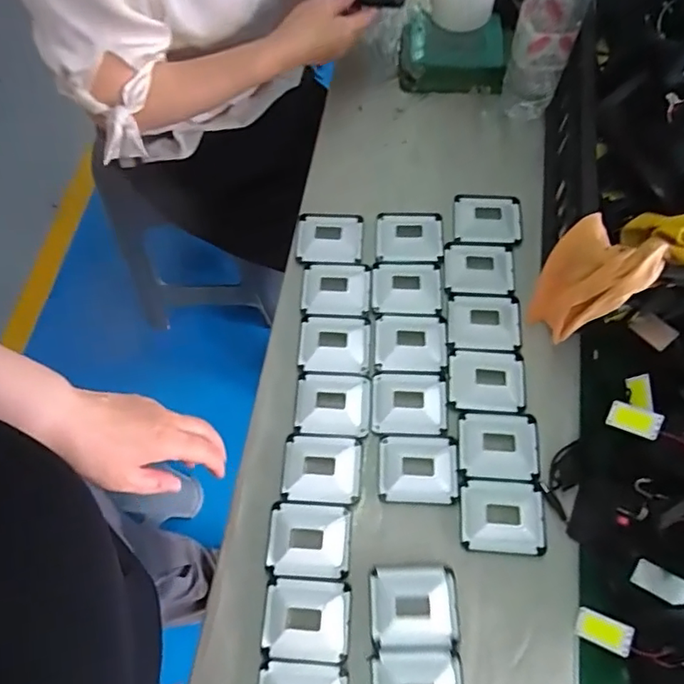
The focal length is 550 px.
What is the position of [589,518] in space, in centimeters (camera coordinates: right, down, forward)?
(23.9, 17.1, 53.4)

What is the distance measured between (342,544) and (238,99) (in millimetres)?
604

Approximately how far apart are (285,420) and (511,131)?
1.638 feet

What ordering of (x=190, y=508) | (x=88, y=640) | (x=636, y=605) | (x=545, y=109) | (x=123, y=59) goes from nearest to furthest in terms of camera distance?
(x=88, y=640), (x=636, y=605), (x=123, y=59), (x=545, y=109), (x=190, y=508)

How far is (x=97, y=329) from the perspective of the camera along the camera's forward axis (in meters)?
1.413

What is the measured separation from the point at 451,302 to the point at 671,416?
0.798 feet

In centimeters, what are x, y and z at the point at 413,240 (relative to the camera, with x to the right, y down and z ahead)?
(8.4, -12.0, 65.3)

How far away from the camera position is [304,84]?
817 millimetres

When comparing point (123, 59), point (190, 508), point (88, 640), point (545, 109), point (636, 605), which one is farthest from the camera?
point (190, 508)

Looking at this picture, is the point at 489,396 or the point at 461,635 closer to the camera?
the point at 461,635

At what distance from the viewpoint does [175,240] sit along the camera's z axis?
124.5 cm

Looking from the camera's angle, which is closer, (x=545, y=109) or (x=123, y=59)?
(x=123, y=59)

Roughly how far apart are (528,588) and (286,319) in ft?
1.211

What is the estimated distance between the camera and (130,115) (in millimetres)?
627

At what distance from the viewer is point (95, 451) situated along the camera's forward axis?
0.396 meters

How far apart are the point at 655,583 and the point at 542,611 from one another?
11.9 centimetres

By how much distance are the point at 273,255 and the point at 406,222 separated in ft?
1.339

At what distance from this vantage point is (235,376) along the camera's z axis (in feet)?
4.706

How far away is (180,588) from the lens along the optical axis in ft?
3.491

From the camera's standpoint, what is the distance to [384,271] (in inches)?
25.41

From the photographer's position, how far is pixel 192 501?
1.256m

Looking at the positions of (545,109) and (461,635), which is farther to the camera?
(545,109)

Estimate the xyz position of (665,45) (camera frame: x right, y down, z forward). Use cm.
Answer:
(34.2, -31.3, 58.7)
